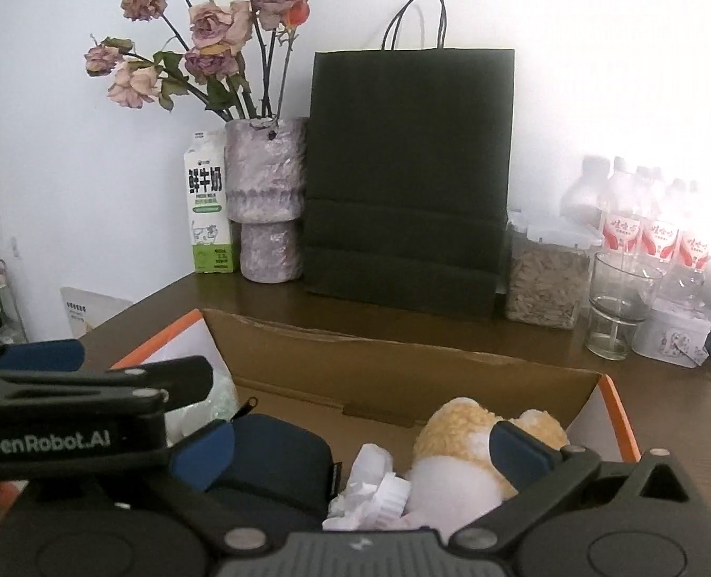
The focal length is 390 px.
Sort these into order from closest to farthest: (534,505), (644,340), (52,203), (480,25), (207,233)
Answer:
(534,505), (644,340), (480,25), (207,233), (52,203)

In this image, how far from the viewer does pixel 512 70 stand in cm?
35.6

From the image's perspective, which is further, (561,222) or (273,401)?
(561,222)

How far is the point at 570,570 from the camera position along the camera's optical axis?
3.9cm

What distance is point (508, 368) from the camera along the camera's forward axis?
0.840 feet

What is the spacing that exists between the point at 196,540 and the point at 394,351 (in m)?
0.24

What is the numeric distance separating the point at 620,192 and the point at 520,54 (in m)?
0.23

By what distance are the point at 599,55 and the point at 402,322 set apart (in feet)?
1.54

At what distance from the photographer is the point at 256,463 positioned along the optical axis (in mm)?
201

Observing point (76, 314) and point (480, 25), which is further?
point (76, 314)

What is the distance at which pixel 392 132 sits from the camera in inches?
17.44

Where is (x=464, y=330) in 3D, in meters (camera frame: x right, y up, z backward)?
(0.128, -0.048, -0.451)

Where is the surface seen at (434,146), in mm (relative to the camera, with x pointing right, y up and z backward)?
(89, 166, -428)

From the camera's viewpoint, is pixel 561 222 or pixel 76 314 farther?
pixel 76 314

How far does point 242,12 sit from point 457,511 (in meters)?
0.52

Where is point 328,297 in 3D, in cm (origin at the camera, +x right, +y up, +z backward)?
(-3.7, -1.3, -53.9)

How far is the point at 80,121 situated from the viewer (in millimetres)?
773

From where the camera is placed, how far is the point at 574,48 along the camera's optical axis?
0.41 m

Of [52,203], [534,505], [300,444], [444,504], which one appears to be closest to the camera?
[534,505]

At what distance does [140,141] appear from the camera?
0.72 metres

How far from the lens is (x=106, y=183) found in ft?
2.63

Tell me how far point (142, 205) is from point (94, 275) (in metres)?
0.34

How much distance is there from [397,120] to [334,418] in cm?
33.9
